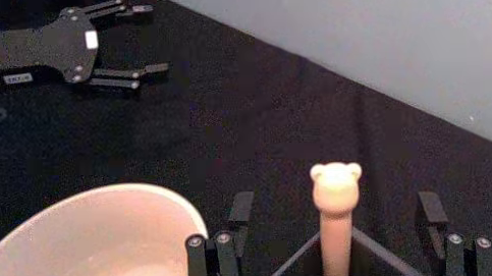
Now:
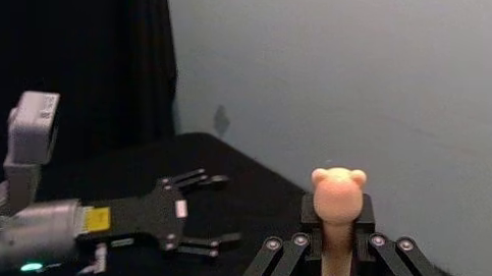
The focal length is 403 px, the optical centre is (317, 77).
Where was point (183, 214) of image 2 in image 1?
[95, 45]
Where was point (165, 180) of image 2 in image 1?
[70, 11]
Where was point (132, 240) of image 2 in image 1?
[31, 76]
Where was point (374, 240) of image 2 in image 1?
on the gripper
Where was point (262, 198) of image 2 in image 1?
[214, 50]
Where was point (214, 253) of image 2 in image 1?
[135, 84]
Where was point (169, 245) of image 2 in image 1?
[77, 78]
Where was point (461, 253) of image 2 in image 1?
[428, 84]
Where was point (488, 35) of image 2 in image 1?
out of view
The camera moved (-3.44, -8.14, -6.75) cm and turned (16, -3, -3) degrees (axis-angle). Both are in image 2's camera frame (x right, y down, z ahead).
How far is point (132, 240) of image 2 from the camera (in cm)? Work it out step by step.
Match in image 1: (31, 76)
Lens distortion: small
Corrected for the turn = (31, 76) rotated by (-16, 3, 3) degrees = (50, 175)
Disparity in x = 50 - 132 = -82 px
Pixels from centre = 50 - 317 = -267 px
Depth = (focal length * move right - pixels from centre * move ahead) / disparity = (403 * (-3.44) - (-267) * (-6.75)) / (-82) = (-1386.32 - 1802.25) / (-82) = -3188.57 / (-82) = 38.9 cm
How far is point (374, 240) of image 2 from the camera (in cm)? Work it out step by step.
Match in image 1: it moves with the camera, so can't triangulate
Depth: about 13.4 cm
